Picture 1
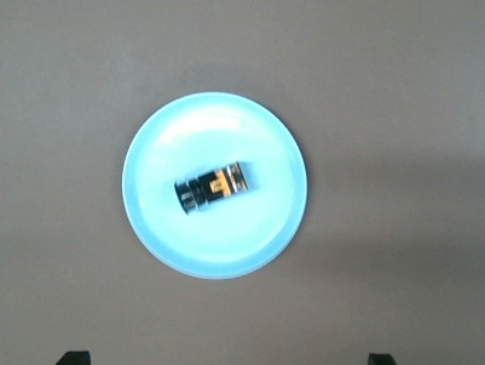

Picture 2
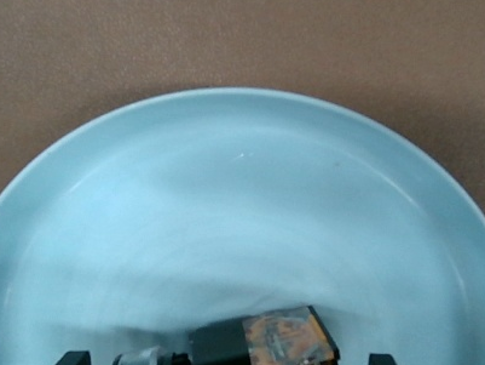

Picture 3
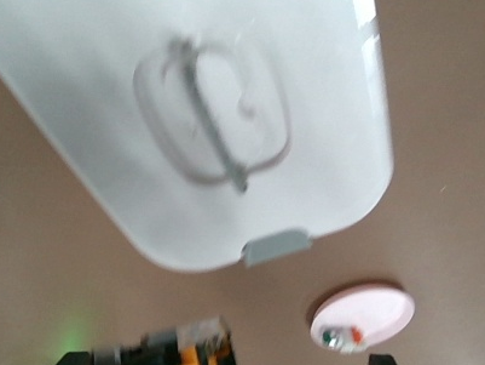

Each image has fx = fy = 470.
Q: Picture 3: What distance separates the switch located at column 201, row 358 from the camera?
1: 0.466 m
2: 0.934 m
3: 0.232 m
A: 3
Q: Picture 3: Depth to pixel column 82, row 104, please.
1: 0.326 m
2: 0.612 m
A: 1
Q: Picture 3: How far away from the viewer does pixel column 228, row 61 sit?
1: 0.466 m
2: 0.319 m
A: 2
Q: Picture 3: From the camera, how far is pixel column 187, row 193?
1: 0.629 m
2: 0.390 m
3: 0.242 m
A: 2
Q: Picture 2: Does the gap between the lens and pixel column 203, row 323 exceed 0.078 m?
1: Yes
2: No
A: 1
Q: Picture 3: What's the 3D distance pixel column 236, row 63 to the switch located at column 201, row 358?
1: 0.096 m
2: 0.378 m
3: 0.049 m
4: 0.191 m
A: 4
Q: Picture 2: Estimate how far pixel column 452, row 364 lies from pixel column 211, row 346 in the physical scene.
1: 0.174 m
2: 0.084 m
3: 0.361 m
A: 2
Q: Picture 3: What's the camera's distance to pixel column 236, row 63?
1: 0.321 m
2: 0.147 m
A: 1
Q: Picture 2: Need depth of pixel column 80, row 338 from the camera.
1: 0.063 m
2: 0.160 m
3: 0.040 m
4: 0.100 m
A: 2
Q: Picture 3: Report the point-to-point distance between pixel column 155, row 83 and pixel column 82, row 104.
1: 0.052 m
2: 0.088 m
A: 1
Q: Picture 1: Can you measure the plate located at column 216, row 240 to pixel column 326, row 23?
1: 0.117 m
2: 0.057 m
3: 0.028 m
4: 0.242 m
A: 4
